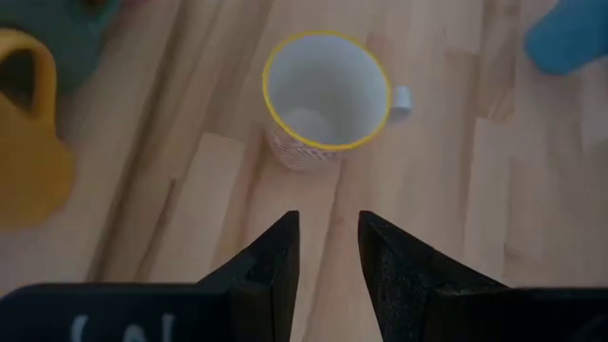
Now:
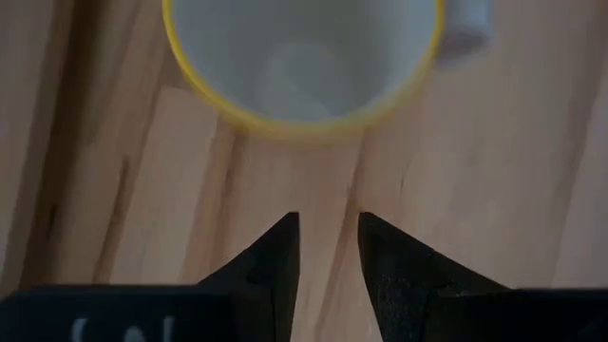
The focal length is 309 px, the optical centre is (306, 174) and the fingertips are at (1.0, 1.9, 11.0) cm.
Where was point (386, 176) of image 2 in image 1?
[356, 197]
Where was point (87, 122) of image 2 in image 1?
[145, 156]
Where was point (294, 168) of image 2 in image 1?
[295, 190]
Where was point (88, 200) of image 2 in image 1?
[140, 214]
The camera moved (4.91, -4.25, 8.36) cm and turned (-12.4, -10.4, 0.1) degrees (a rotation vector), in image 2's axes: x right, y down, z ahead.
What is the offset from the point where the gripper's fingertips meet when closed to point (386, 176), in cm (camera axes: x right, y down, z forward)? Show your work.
Match in image 1: (356, 197)
Lens distortion: small
Corrected for the turn = (356, 197) rotated by (12.4, 10.4, -0.1) degrees = (417, 129)
Shift in y = 129 − 176 = -47 px
Pixels from centre = 129 − 174 = -45 px
Depth = (focal length × move down − pixels from centre × move ahead) ÷ shift = (309 × (-4.25) − (-45) × 8.36) ÷ (-47) = (-1313.25 − (-376.2)) ÷ (-47) = -937.05 ÷ (-47) = 19.9 cm
Right of the camera = (x − centre x) × depth ÷ focal length = (386 − 306) × 19.9 ÷ 309 = 5.2 cm
Down from the camera = (y − centre y) × depth ÷ focal length = (176 − 174) × 19.9 ÷ 309 = 0.1 cm
From the fingertips = (right, down, depth) − fingertips = (5.2, 0.1, 19.9) − (1.0, 1.9, 11.0) = (4.2, -1.8, 8.9) cm
Between the fingers? no
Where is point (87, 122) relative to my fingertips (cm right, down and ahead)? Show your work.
Match in image 1: (145, 156)
Lens distortion: small
Corrected for the turn = (145, 156) rotated by (12.4, 10.4, -0.1) degrees = (207, 91)
Shift in x = 207 − 87 = 120 px
Pixels from centre = 207 − 306 = -99 px
Depth = (focal length × move right − pixels from centre × move ahead) ÷ shift = (309 × 4.91 − (-99) × 8.36) ÷ 120 = (1517.19 − (-827.64)) ÷ 120 = 2344.83 ÷ 120 = 19.5 cm
Right of the camera ≈ -14.0 cm
Down from the camera ≈ -3.4 cm
From the fingertips = (right, down, depth) − fingertips = (-14.0, -3.4, 19.5) − (1.0, 1.9, 11.0) = (-15.0, -5.3, 8.5) cm
Between the fingers? no
